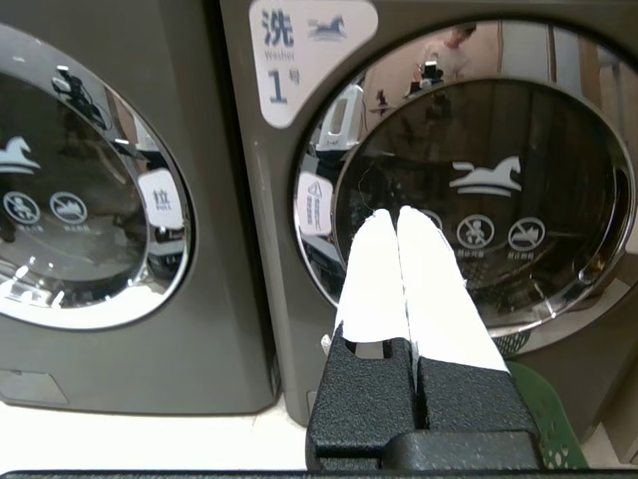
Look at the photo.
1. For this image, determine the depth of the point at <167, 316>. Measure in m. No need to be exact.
approx. 0.82 meters
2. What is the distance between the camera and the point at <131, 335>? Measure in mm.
approx. 861 millimeters
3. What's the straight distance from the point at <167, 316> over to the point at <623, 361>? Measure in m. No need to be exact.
approx. 0.83 meters
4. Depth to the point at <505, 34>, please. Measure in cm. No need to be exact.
approx. 46 centimeters
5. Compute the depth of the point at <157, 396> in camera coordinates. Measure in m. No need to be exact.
approx. 0.97 meters
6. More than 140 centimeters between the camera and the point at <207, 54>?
nope
